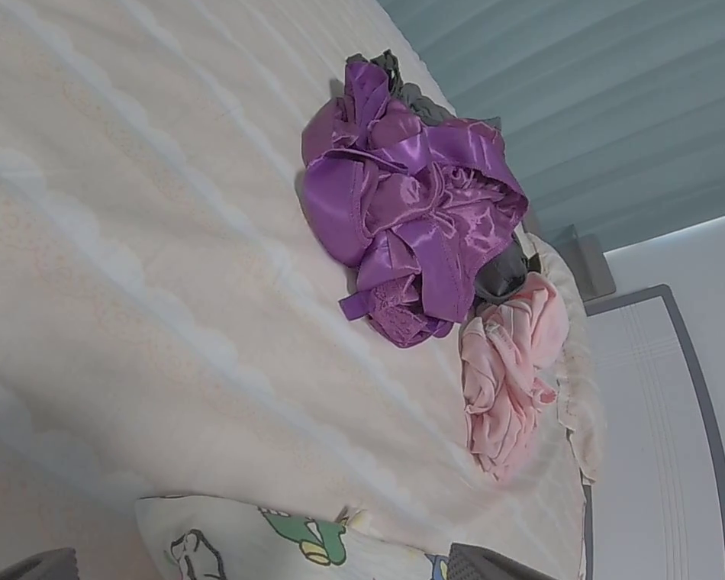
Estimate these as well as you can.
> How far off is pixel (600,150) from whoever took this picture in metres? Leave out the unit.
1.458
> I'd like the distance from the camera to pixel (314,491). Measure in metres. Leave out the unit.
0.187
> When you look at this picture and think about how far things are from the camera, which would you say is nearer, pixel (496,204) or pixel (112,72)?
pixel (112,72)
